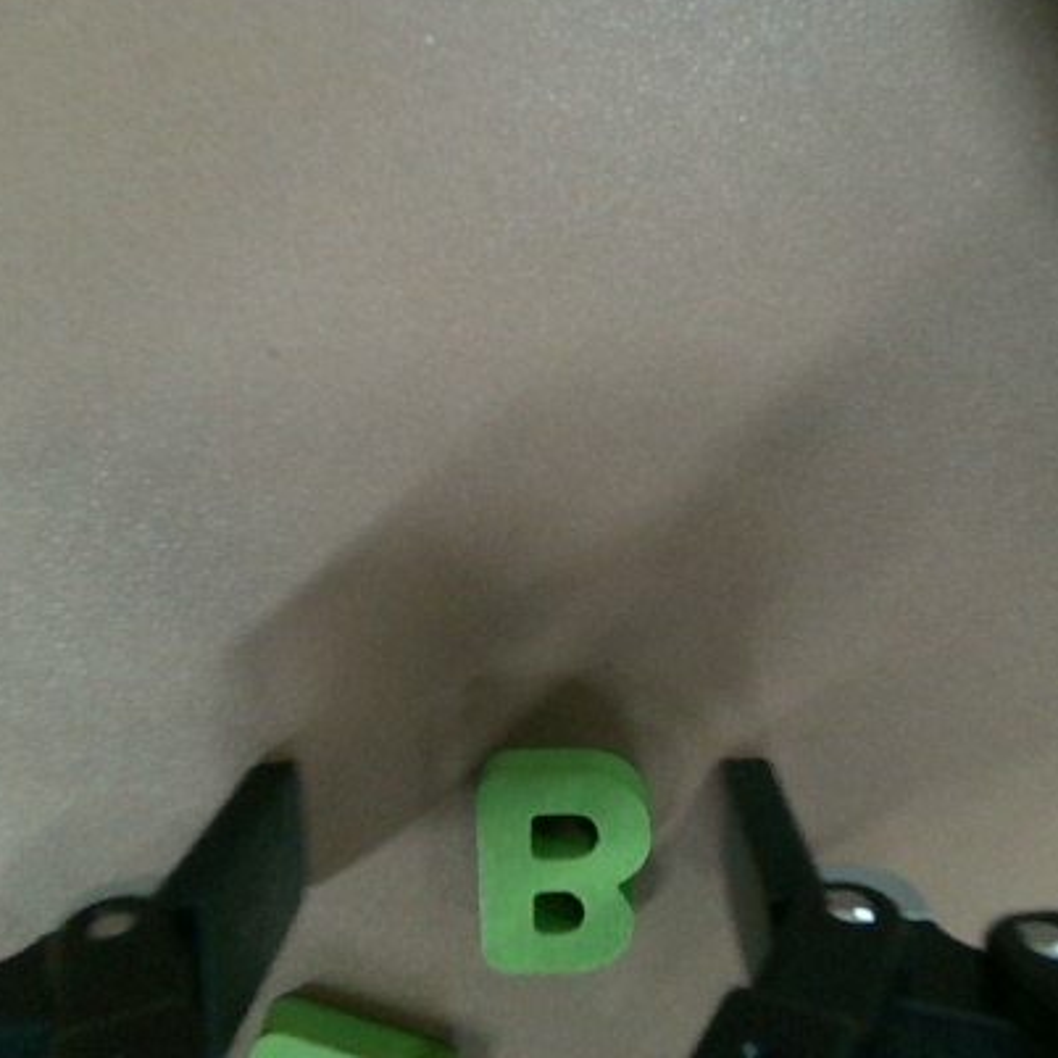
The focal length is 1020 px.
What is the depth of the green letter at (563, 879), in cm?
14.8
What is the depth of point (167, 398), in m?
0.144
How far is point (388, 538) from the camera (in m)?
0.146
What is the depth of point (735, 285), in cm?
14.0
